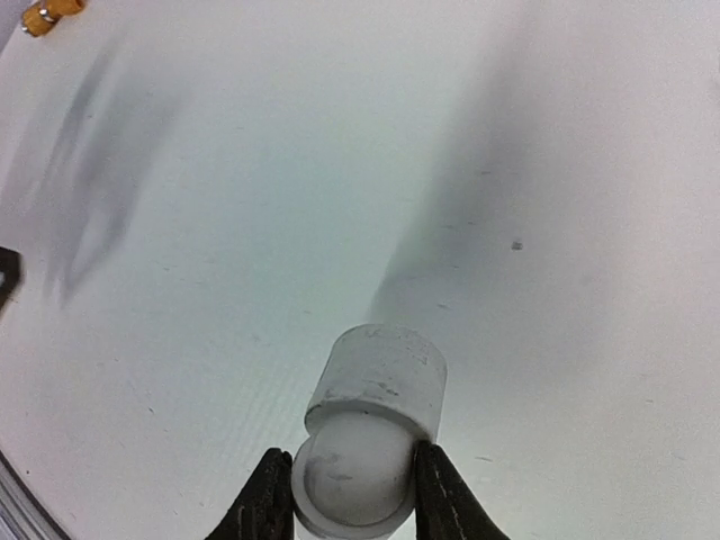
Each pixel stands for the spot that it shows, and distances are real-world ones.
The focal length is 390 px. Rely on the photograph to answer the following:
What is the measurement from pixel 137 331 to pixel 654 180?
0.289 m

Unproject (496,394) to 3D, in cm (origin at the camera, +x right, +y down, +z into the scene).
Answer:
(6.3, 5.4, 15.5)

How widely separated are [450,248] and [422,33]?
4.64 inches

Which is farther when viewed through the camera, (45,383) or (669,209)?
(45,383)

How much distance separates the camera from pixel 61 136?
24.4cm

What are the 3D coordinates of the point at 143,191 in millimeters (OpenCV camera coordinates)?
(-128, -48, 211)

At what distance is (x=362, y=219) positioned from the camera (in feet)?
0.579

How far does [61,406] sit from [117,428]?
6.7 cm

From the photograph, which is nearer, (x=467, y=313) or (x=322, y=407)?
(x=322, y=407)

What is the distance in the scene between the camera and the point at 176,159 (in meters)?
0.207

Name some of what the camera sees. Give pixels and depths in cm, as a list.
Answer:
- white elbow fitting (369, 433): 8.0 cm

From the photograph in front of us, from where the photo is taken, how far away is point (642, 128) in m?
0.147

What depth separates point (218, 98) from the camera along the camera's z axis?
0.204 m

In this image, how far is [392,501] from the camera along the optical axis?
0.239ft

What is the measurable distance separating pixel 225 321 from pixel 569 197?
176mm

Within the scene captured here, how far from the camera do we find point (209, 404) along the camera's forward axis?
187 millimetres

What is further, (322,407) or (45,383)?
(45,383)

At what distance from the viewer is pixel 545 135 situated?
16.0cm
